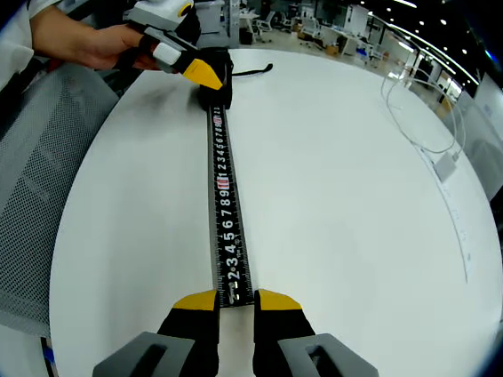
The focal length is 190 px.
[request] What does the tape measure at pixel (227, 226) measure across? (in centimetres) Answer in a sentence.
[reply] Measured across, the tape measure at pixel (227, 226) comes to 2.3 centimetres.
